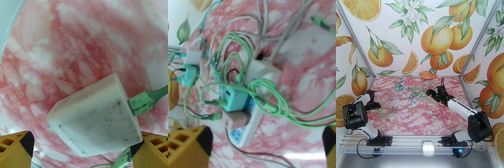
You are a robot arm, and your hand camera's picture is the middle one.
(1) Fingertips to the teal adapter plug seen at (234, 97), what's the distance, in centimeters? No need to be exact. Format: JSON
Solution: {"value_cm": 11}
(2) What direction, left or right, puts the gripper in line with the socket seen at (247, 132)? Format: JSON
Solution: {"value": "left"}
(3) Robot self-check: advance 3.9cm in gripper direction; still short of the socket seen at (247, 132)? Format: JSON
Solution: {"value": true}
